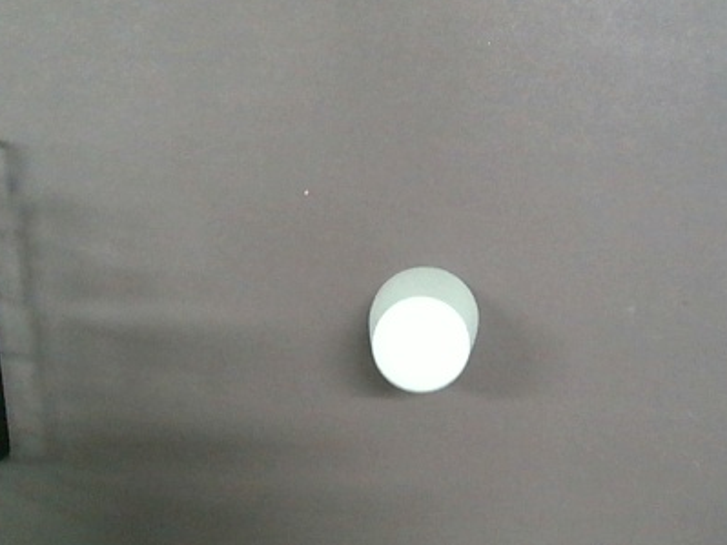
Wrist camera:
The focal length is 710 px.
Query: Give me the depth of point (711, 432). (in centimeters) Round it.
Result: 48 centimeters.
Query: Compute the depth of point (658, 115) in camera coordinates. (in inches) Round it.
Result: 18 inches.
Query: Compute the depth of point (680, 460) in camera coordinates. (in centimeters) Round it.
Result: 48 centimeters.
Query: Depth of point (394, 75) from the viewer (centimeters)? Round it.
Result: 48 centimeters.
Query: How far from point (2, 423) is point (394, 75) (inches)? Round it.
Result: 15 inches.
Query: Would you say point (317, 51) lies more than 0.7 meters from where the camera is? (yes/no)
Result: No.
